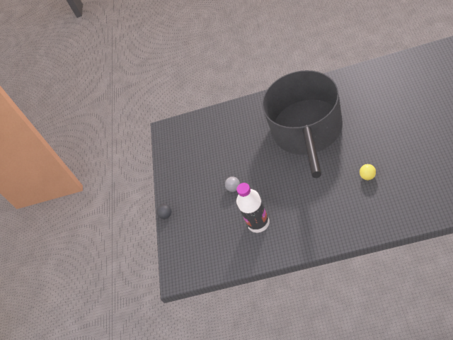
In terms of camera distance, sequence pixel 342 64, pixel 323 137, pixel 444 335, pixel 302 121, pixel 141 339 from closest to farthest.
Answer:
1. pixel 323 137
2. pixel 302 121
3. pixel 444 335
4. pixel 141 339
5. pixel 342 64

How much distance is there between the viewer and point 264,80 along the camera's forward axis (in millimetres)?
3008

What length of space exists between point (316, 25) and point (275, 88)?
1697 mm

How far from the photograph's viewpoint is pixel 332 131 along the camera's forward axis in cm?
150.4

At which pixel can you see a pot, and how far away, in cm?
(301, 109), 163.1 cm

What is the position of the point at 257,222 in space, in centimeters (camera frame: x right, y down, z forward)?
(7.6, 12.8, 140.6)

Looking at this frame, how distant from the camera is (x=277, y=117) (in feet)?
5.374

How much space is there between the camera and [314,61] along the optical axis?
2990mm

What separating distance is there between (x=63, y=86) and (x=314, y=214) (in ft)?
7.871

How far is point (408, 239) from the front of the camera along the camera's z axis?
4.357 ft

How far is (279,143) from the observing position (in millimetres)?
1562

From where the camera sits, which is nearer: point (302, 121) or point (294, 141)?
point (294, 141)

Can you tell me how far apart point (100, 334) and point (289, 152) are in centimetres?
131.1

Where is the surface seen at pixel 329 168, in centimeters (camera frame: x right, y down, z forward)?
(26.5, -0.3, 149.4)

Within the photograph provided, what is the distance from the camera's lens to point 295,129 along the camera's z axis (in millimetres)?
1459

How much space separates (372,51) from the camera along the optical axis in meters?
2.920

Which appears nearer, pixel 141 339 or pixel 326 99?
pixel 326 99

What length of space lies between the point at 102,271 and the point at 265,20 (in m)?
1.663
